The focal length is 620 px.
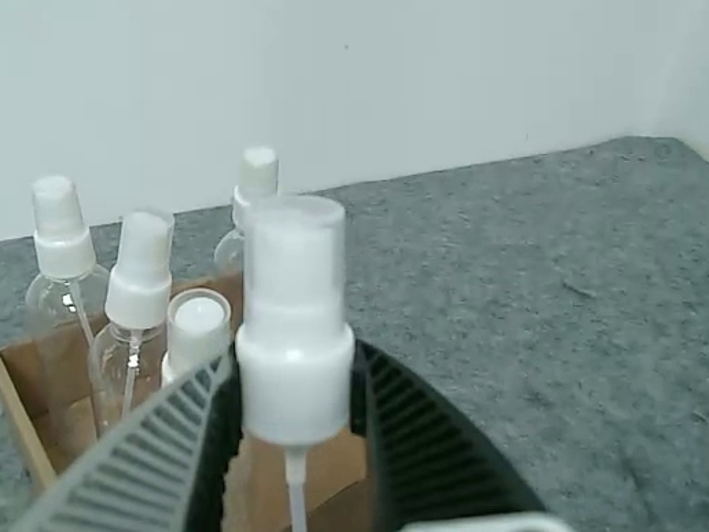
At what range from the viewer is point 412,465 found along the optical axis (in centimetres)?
9.3

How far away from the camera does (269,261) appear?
11.9 centimetres

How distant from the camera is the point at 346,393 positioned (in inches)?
4.96

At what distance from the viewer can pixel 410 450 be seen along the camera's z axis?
3.81 inches

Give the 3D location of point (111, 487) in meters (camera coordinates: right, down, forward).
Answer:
(-0.034, 0.031, 0.086)

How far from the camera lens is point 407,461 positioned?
94mm

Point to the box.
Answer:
(18,396)

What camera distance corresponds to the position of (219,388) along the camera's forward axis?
11.2cm

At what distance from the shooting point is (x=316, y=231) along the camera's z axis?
0.384ft

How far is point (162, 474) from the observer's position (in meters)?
0.088

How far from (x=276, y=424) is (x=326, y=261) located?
0.111 ft

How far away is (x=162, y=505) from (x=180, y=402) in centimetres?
2.7

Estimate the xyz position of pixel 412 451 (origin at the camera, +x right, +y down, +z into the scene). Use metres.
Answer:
(0.009, 0.028, 0.096)

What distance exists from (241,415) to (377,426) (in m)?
0.031
